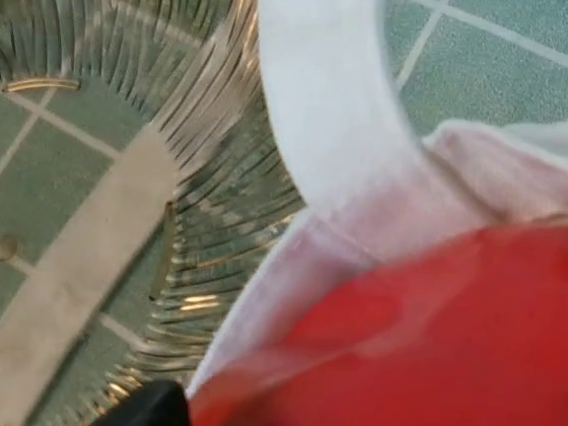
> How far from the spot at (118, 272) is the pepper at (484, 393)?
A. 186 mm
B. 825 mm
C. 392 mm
A
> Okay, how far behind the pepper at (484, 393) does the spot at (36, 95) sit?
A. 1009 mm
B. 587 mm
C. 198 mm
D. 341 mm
C
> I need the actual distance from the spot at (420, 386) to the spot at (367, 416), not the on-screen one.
6 mm
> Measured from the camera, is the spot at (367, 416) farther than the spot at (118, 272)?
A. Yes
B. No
B
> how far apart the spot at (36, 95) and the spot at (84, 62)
18 mm
